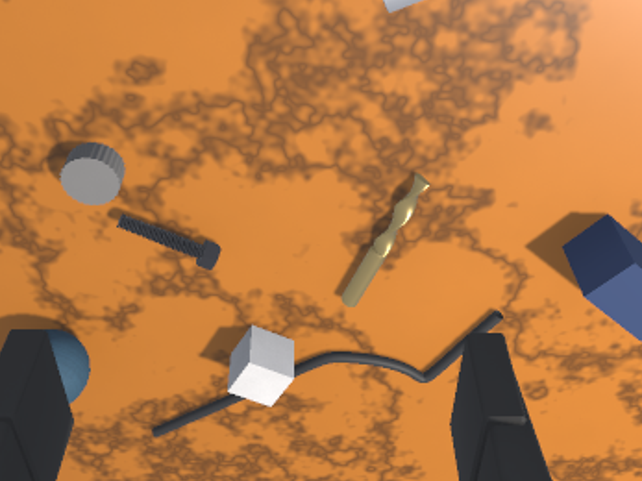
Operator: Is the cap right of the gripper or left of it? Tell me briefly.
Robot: Left, that's it.
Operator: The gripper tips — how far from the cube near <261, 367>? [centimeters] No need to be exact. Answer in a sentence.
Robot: The cube near <261, 367> is 27 cm away.
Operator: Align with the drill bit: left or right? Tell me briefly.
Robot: Right!
